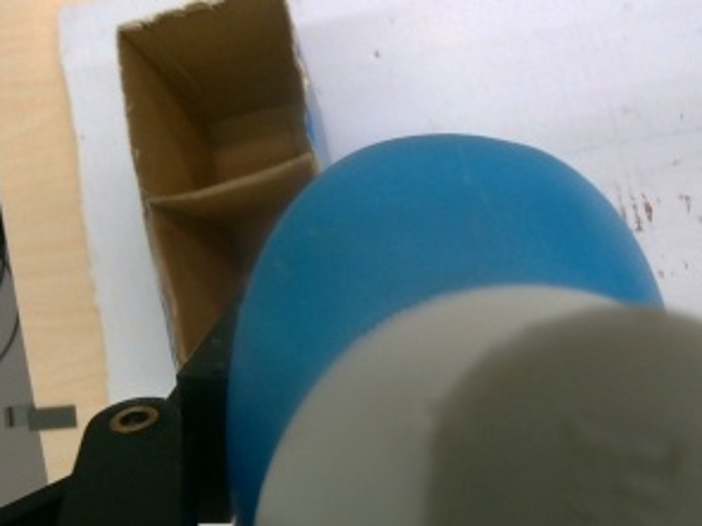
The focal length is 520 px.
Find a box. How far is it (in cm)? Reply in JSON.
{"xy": [210, 65], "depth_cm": 35.1}
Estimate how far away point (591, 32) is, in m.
0.44
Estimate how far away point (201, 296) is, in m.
0.34
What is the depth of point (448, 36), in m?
0.44
